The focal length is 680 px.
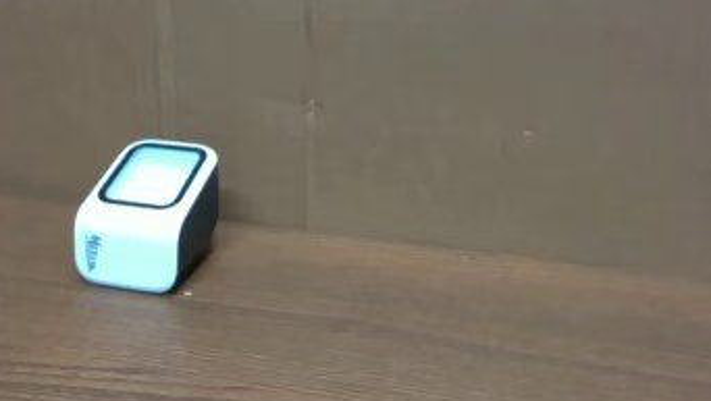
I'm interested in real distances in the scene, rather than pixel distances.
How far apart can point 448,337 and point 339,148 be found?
0.718 feet

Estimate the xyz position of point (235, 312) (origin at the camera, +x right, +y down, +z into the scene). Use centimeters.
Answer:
(-9.1, 8.5, 50.2)

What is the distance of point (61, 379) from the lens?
1.349 ft

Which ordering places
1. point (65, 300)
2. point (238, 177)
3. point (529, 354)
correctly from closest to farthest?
point (529, 354)
point (65, 300)
point (238, 177)

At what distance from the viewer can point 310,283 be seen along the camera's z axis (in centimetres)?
55.2

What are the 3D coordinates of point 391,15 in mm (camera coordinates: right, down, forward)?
(29, -153, 578)

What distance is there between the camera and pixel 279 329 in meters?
0.483

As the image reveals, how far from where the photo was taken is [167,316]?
490 millimetres

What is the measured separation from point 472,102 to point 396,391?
10.74 inches

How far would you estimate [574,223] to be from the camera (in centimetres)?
60.3

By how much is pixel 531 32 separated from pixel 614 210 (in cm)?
16.9

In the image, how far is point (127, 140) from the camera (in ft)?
2.191

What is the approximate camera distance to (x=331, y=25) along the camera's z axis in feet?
1.937

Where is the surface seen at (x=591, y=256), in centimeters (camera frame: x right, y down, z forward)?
(21.0, 5.1, 61.0)

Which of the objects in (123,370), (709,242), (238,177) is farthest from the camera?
(238,177)

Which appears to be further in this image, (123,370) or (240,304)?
(240,304)

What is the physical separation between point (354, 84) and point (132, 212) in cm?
22.3

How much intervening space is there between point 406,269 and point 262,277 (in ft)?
0.410

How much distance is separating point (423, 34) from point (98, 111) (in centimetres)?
32.6

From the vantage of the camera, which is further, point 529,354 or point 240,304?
point 240,304

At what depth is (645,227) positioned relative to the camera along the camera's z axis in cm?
59.2

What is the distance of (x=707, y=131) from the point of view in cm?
55.8

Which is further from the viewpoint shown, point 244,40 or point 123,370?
point 244,40
